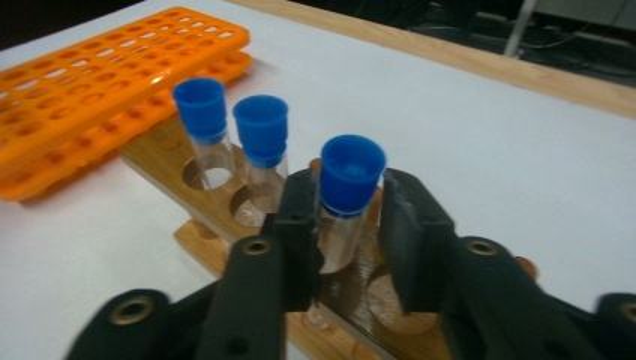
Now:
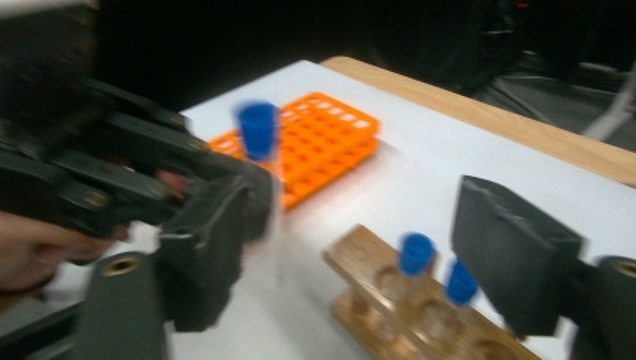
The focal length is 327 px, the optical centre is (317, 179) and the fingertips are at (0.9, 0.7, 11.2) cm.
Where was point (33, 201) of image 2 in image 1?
out of view
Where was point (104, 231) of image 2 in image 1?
out of view
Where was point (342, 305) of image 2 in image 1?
[188, 232]
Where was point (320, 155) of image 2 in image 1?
[166, 68]
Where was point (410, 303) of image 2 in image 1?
[223, 191]
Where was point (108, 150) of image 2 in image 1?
out of view
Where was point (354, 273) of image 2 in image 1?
[160, 168]
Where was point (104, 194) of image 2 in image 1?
out of view
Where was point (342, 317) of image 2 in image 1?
[187, 244]
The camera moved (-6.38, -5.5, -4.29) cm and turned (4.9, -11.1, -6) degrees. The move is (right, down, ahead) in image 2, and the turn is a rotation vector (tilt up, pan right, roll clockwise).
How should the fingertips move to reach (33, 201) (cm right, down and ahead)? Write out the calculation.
In image 1: out of view, so can't triangulate
Depth: about 12.7 cm
Right of the camera = (x - centre x) * depth / focal length = (33 - 317) * 12.7 / 327 = -11.0 cm
Down from the camera = (y - centre y) * depth / focal length = (201 - 179) * 12.7 / 327 = 0.9 cm
From the fingertips = (right, down, depth) - fingertips = (-11.0, 0.9, 12.7) - (0.9, 0.7, 11.2) = (-11.9, 0.2, 1.5) cm
Between the fingers? no
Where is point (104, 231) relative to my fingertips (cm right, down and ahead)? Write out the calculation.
In image 1: out of view, so can't triangulate
Depth: about 13.3 cm
Right of the camera: about -8.8 cm
Down from the camera: about 2.2 cm
From the fingertips = (right, down, depth) - fingertips = (-8.8, 2.2, 13.3) - (0.9, 0.7, 11.2) = (-9.7, 1.5, 2.1) cm
Between the fingers? no
